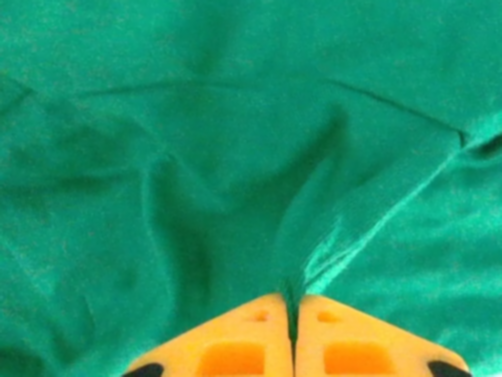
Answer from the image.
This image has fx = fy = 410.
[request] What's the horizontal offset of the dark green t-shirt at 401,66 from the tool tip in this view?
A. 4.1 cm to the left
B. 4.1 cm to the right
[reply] B. 4.1 cm to the right
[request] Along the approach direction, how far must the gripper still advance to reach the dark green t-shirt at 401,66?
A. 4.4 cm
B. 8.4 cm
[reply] B. 8.4 cm
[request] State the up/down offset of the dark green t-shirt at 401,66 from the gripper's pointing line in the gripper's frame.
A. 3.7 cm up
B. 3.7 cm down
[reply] A. 3.7 cm up
